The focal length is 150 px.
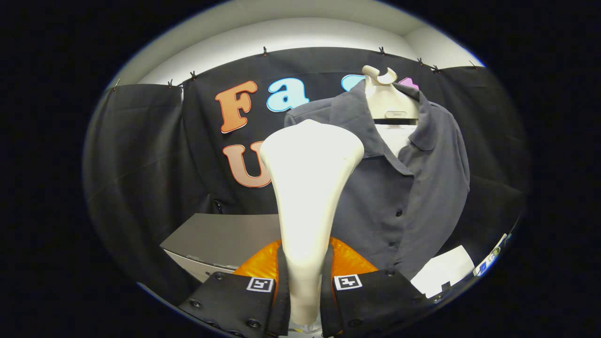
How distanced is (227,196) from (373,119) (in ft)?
3.734

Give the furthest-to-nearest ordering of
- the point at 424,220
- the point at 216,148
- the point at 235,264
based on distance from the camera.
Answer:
the point at 216,148, the point at 235,264, the point at 424,220

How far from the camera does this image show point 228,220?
0.527 m

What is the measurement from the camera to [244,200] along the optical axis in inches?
41.39

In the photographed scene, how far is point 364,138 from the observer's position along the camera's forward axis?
0.231m

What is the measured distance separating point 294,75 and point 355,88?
29.15 inches

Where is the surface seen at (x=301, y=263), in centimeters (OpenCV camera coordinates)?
(-0.2, 7.3, 9.4)

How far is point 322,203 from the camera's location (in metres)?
0.104

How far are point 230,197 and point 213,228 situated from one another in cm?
64.1

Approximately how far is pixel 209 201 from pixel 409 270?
1283 millimetres

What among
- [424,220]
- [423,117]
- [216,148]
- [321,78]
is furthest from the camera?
[216,148]

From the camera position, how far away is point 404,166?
230mm

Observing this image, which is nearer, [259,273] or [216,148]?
[259,273]

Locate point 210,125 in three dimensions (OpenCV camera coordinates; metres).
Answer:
(-0.660, -0.398, 0.878)

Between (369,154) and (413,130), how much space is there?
117 millimetres

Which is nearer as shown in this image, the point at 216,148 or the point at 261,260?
the point at 261,260

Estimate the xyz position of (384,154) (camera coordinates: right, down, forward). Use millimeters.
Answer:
(130, -38, 226)

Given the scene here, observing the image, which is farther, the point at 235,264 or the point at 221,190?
the point at 221,190

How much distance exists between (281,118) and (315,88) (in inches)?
11.61

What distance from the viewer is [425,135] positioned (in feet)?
0.697

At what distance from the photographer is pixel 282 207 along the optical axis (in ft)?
0.360

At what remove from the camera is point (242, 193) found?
1033 mm

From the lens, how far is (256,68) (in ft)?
2.421
